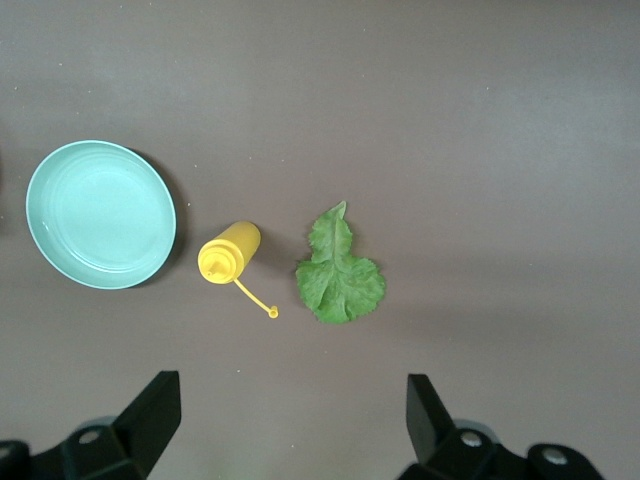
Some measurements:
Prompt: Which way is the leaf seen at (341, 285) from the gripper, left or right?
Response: Right.

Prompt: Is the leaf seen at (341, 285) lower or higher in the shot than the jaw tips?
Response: Higher.

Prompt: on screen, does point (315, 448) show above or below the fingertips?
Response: Below.

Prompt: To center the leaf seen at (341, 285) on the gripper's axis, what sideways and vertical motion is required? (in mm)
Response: 40 millimetres to the right / 44 millimetres down.

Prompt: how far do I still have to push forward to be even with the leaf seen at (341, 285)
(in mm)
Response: 369 millimetres.

